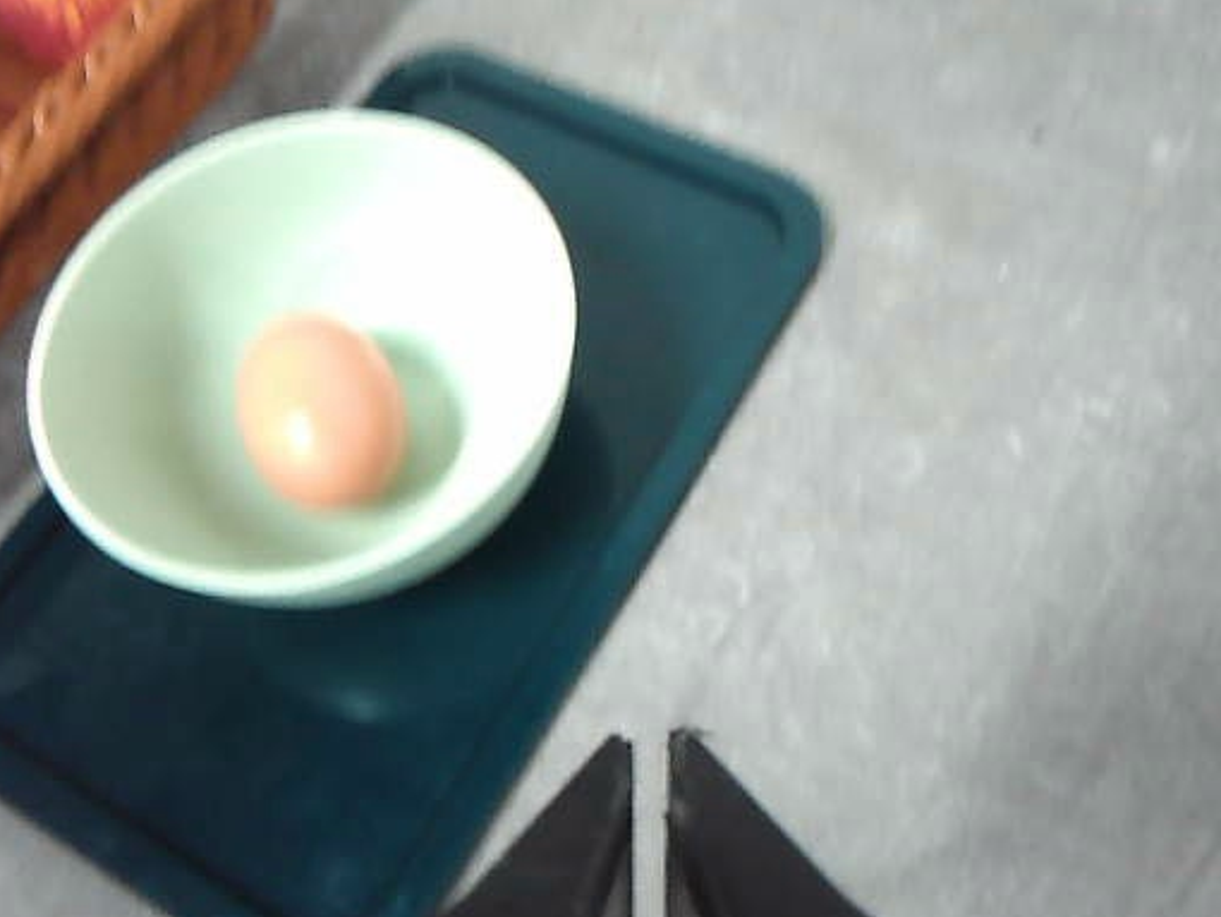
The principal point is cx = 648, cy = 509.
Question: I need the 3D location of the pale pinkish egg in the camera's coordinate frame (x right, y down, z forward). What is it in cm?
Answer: (-8.1, -2.7, 27.1)

